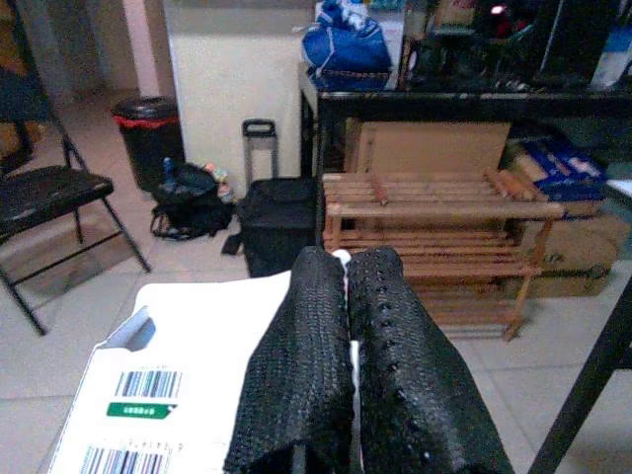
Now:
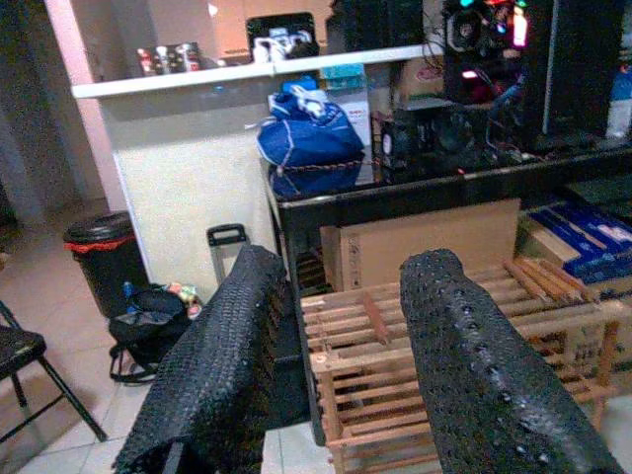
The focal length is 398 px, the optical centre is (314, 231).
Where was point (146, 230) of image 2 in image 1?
[189, 113]
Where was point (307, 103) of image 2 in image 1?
[350, 15]
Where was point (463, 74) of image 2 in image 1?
[492, 9]
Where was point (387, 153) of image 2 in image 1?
[411, 68]
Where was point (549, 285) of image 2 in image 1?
[512, 187]
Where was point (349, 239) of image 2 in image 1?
[368, 133]
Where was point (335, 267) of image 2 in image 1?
[353, 154]
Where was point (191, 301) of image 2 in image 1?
[221, 182]
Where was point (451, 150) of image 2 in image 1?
[465, 75]
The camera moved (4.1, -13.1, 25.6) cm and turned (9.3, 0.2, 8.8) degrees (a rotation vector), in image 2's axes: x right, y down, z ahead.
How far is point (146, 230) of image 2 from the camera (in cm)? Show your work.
Match in image 1: (189, 113)
Lens distortion: small
Corrected for the turn = (189, 113) rotated by (-9.3, -0.2, -8.8) degrees = (180, 200)
Parallax in x = 180 − 146 = 34 px
Pixels from centre = 180 − 314 = -134 px
Depth = (focal length × move right − pixels from centre × move ahead) ÷ parallax = (398 × 4.1 − (-134) × 25.6) ÷ 34 = (1631.8 − (-3430.4)) ÷ 34 = 5062.2 ÷ 34 = 148.9 cm
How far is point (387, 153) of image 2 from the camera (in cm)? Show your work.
Match in image 1: (411, 68)
Lens distortion: small
Corrected for the turn = (411, 68) rotated by (-9.3, -0.2, -8.8) degrees = (385, 127)
Parallax in y = 127 − 153 = -26 px
Pixels from centre = 127 − 231 = -104 px
Depth = (focal length × move down − pixels from centre × move ahead) ÷ parallax = (398 × (-13.1) − (-104) × 25.6) ÷ (-26) = (-5213.8 − (-2662.4)) ÷ (-26) = -2551.4 ÷ (-26) = 98.1 cm
